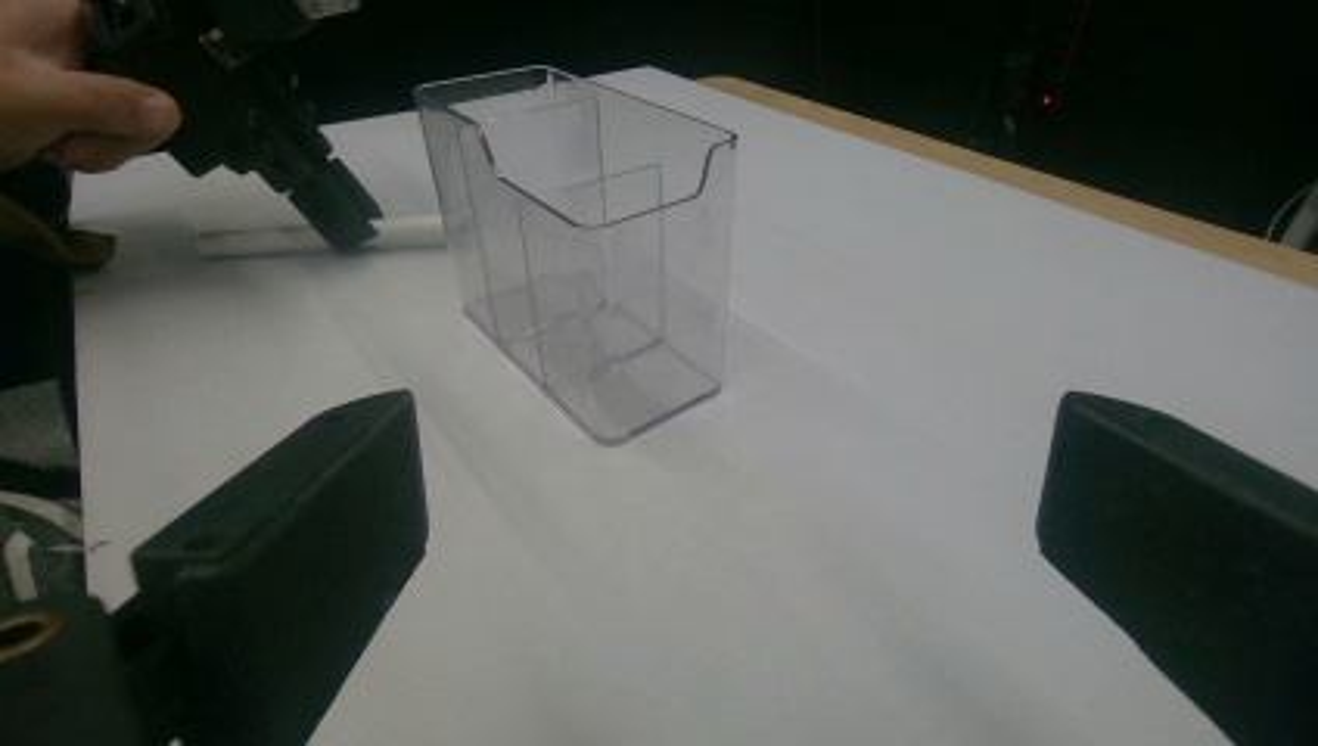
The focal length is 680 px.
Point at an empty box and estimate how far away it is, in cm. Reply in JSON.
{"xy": [598, 234], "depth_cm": 19.7}
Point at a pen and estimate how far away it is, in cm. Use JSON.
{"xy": [256, 240], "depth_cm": 36.6}
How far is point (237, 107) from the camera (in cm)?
30.1
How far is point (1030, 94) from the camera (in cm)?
217.2
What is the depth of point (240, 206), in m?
0.423
